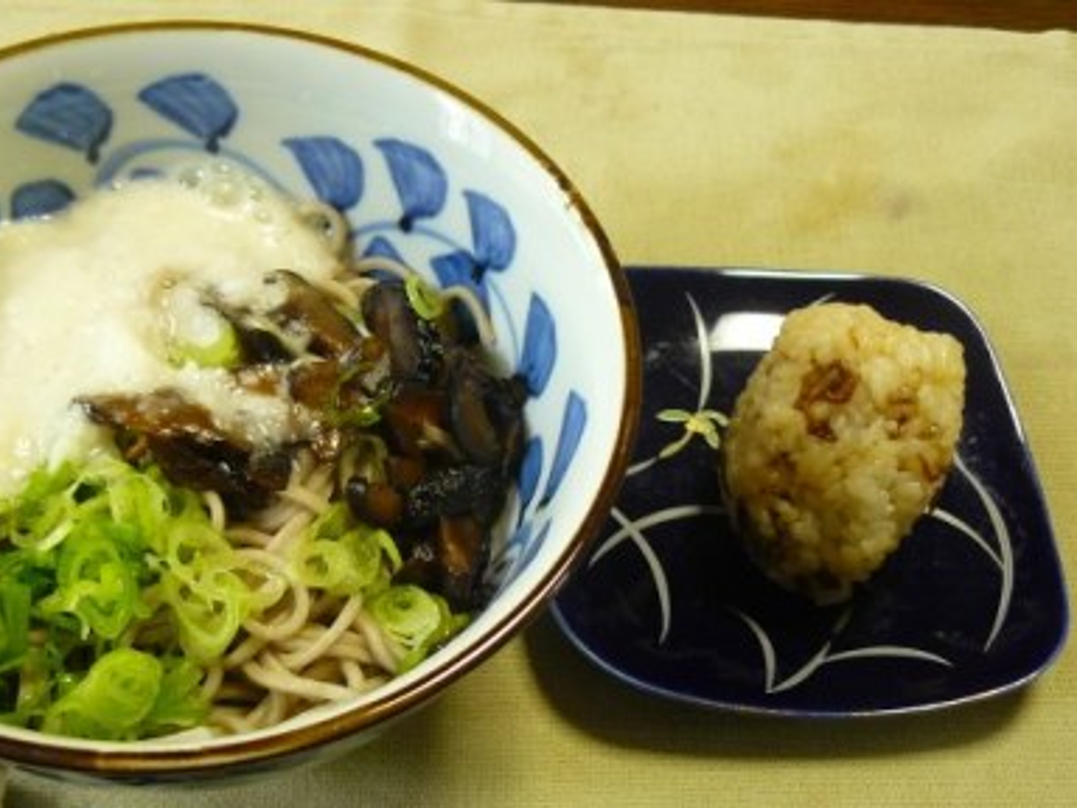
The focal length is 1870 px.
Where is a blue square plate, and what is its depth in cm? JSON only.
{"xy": [767, 632], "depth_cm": 37.9}
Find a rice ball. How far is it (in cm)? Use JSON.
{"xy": [840, 444], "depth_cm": 37.7}
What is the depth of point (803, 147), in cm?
47.3
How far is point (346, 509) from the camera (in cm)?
33.8
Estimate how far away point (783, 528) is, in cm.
37.8
